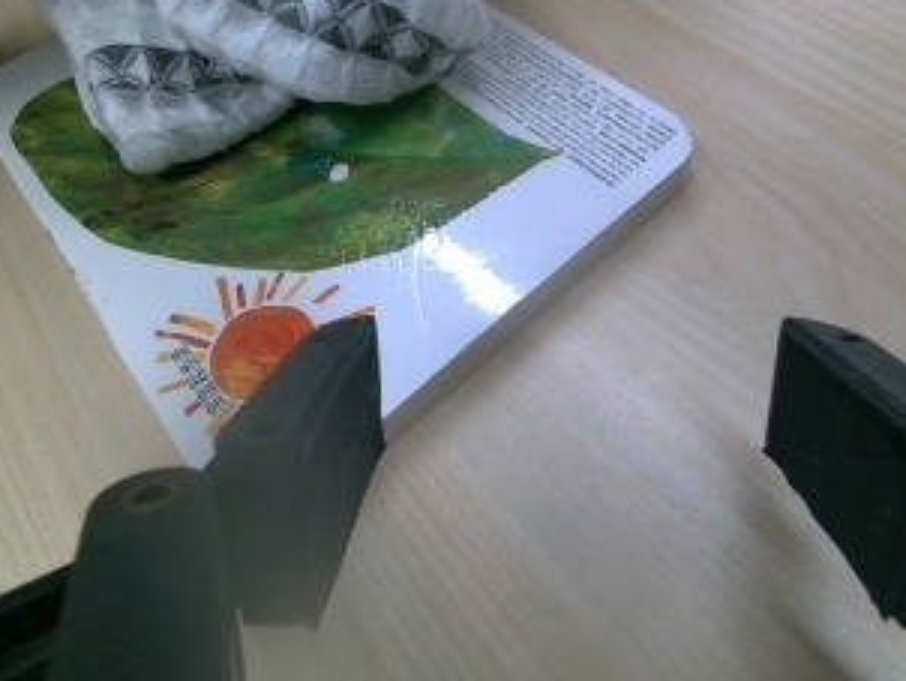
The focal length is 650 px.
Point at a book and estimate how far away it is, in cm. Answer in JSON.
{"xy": [418, 208], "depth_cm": 14.7}
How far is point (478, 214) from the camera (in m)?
0.144
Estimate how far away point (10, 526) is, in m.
0.137
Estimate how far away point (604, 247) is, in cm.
14.3
